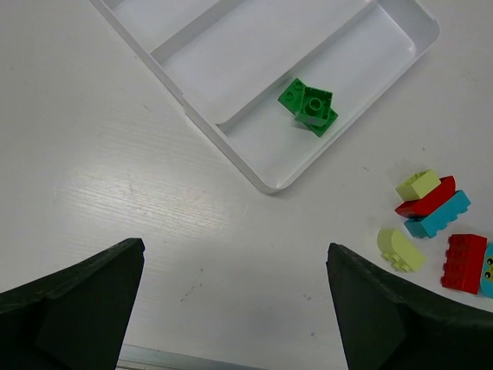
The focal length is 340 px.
For the yellow-green brick seen at 421,184 to switch to the other side of the gripper, must it move left or right in the camera's view?
left
If I nudge the yellow-green brick seen at 421,184 horizontally to increase its separation from the gripper, does it move left or right?
right
